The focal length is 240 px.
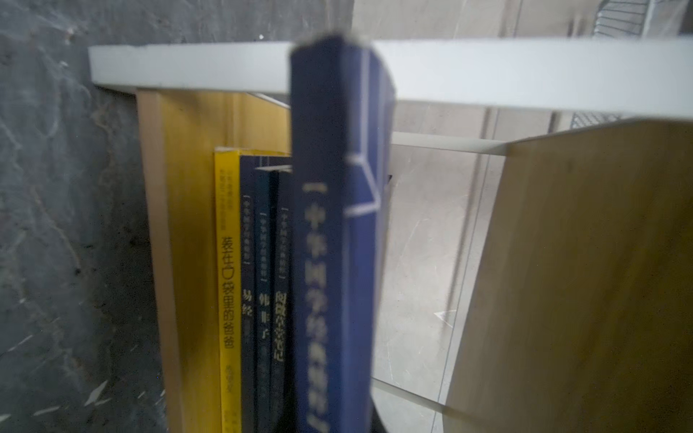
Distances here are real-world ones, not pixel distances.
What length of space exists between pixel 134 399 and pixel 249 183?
131 millimetres

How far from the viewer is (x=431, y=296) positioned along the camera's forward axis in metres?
0.408

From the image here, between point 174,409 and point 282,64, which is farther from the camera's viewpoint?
point 174,409

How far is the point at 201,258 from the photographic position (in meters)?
0.115

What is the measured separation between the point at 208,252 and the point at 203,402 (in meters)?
0.079

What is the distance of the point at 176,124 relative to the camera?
0.094 metres

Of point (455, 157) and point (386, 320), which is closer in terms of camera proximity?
point (455, 157)

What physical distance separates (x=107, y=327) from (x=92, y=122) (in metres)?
0.087

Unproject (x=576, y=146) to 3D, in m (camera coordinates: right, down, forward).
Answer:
(0.119, -0.032, 0.117)

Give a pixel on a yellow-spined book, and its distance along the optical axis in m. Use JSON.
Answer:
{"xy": [226, 262], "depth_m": 0.120}

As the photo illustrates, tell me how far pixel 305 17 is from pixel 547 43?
10.04 inches

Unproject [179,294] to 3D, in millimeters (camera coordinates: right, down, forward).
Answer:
(-67, 32, 107)

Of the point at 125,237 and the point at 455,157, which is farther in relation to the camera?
the point at 455,157

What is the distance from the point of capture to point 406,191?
15.60 inches

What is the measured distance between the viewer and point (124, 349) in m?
0.123

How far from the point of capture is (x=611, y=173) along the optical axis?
9.3 centimetres

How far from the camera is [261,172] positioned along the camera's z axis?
10.3 centimetres

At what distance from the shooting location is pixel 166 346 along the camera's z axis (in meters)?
0.113
